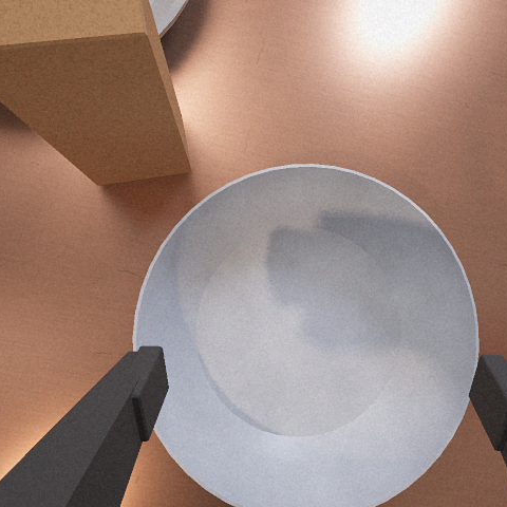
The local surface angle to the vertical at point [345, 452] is 44°.
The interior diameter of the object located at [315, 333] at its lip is 164mm.
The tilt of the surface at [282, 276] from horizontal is 0°.
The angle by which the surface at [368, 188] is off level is 82°.
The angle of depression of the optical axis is 82°.
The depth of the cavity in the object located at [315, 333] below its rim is 41mm.
